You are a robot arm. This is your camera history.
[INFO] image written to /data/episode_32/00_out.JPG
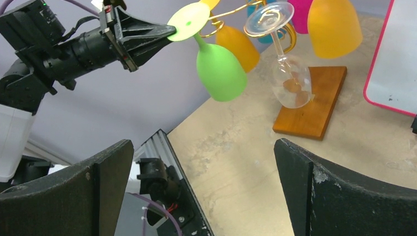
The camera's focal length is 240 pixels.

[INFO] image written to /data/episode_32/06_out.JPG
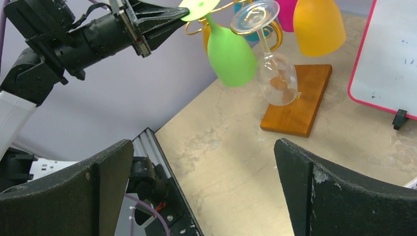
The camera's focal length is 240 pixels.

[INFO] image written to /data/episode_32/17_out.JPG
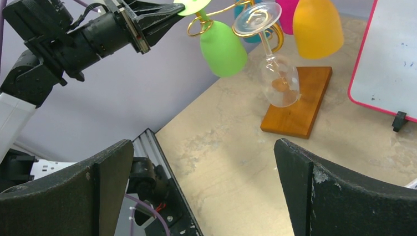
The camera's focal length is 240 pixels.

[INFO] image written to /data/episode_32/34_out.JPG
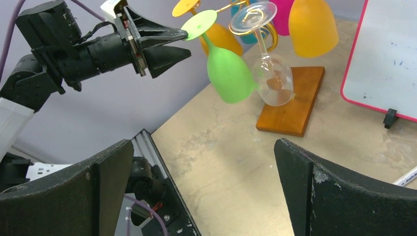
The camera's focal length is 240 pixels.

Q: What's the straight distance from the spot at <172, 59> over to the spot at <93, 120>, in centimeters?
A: 50
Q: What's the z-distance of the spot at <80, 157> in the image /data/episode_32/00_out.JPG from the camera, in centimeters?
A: 83
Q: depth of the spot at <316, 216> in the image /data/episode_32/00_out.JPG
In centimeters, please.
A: 10
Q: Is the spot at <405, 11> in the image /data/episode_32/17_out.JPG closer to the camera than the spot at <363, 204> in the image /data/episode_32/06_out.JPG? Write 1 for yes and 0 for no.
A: 0
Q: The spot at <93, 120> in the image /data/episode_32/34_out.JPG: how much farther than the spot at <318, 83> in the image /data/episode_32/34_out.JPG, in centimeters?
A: 17
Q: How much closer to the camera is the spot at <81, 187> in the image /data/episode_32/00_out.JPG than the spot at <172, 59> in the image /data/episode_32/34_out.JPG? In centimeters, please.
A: 33
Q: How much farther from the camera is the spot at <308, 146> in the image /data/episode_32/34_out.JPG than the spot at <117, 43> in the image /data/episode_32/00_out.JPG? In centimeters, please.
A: 21
